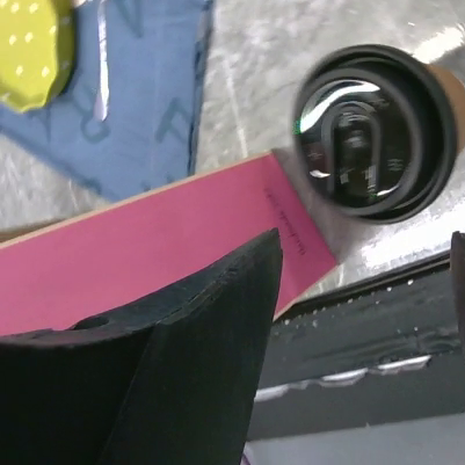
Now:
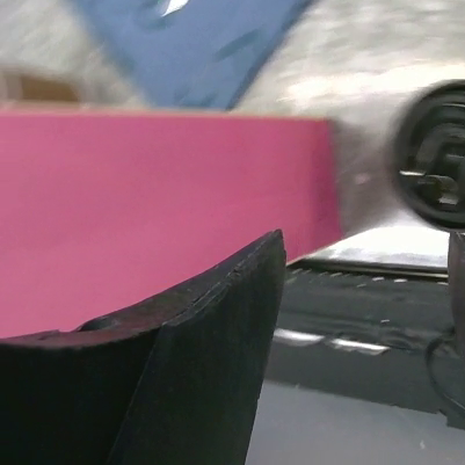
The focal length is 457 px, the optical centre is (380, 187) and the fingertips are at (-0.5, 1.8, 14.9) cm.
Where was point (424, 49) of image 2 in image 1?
[324, 38]
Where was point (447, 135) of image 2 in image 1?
[334, 120]
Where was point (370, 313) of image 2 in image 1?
[399, 326]
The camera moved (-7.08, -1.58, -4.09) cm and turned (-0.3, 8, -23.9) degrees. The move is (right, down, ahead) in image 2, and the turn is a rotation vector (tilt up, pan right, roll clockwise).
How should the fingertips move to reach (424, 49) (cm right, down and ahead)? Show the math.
Same point in image 1: (324, 38)
Lens distortion: small
Without the rotation = (324, 38) rotated by (0.3, -8, 23.9) degrees = (327, 9)
Shift in x = 327 − 424 = -97 px
Pixels from centre = 327 − 380 = -53 px
Depth = (focal length × move right − pixels from centre × move ahead) / shift = (457 × (-7.08) − (-53) × (-4.09)) / (-97) = (-3235.56 − 216.77) / (-97) = -3452.33 / (-97) = 35.6 cm
Right of the camera = (x − centre x) × depth / focal length = (424 − 380) × 35.6 / 457 = 3.4 cm
Down from the camera = (y − centre y) × depth / focal length = (49 − 187) × 35.6 / 457 = -10.8 cm
Offset = (right, down, depth) − fingertips = (3.4, -10.8, 35.6) − (-0.5, 1.8, 14.9) = (3.9, -12.6, 20.7) cm
Between the fingers? no
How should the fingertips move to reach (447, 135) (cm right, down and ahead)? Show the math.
Same point in image 1: (334, 120)
Lens distortion: small
Without the rotation = (334, 120) rotated by (0.3, -8, 23.9) degrees = (303, 90)
Shift in x = 303 − 447 = -144 px
Pixels from centre = 303 − 380 = -77 px
Depth = (focal length × move right − pixels from centre × move ahead) / shift = (457 × (-7.08) − (-77) × (-4.09)) / (-144) = (-3235.56 − 314.93) / (-144) = -3550.49 / (-144) = 24.7 cm
Right of the camera = (x − centre x) × depth / focal length = (447 − 380) × 24.7 / 457 = 3.6 cm
Down from the camera = (y − centre y) × depth / focal length = (135 − 187) × 24.7 / 457 = -2.8 cm
Offset = (right, down, depth) − fingertips = (3.6, -2.8, 24.7) − (-0.5, 1.8, 14.9) = (4.1, -4.6, 9.8) cm
Between the fingers? no
